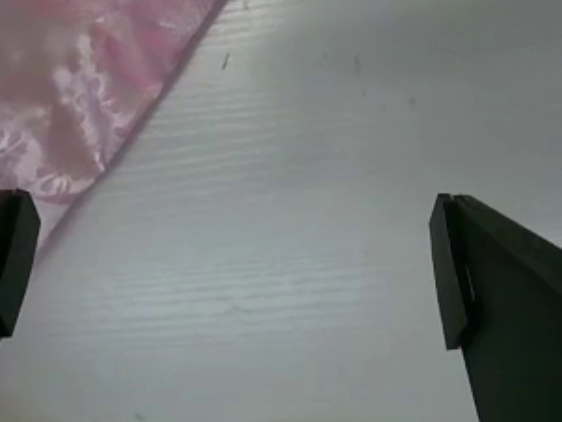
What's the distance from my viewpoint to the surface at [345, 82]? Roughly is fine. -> 10 in
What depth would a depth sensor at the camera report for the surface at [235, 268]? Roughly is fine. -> 11 in
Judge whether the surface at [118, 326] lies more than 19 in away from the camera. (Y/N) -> N
